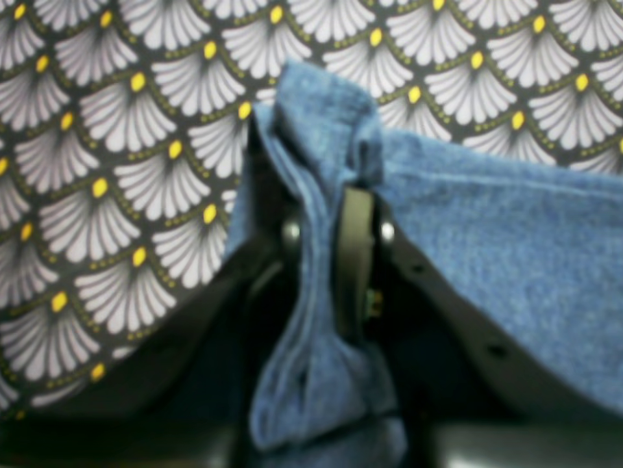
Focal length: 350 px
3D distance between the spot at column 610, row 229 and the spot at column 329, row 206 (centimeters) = 9.2
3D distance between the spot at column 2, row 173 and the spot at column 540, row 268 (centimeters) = 18.5
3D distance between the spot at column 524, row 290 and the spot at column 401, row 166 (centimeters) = 5.6
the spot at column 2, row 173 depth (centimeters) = 12.6
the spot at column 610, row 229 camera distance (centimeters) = 10.9
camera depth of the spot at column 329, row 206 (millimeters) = 109
